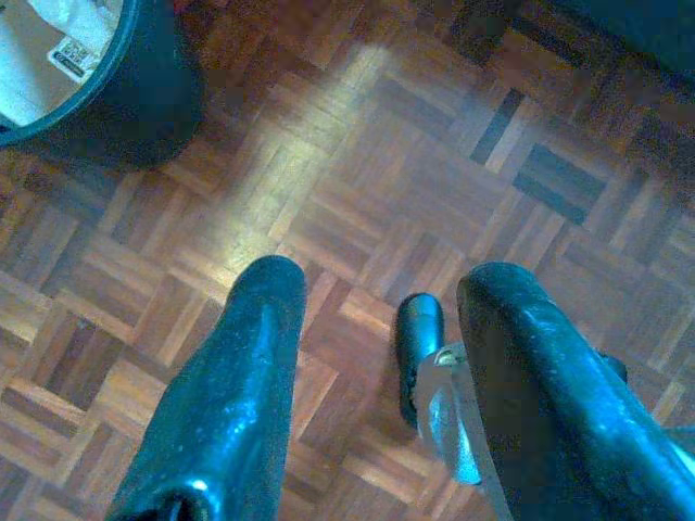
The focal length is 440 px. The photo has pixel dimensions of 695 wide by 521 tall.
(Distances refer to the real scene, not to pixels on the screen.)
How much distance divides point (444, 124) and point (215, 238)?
1.270ft

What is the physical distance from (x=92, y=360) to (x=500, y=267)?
0.74 metres

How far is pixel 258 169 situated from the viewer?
0.67 m

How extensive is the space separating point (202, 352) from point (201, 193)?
645 mm

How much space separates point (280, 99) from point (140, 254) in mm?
322

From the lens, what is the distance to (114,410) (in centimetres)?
67.5

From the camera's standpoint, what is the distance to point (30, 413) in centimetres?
67.8

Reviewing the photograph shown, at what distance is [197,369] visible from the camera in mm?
61

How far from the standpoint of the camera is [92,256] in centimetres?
67.3

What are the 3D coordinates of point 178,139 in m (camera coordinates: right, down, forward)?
(-0.231, -0.162, 0.602)

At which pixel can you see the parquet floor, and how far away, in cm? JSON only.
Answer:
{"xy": [358, 163], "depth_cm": 66.1}

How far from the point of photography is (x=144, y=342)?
678 mm

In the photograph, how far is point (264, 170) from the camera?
0.67 meters

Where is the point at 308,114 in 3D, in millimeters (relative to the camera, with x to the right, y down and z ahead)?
(-58, -215, 659)

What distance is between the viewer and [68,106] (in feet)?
1.18
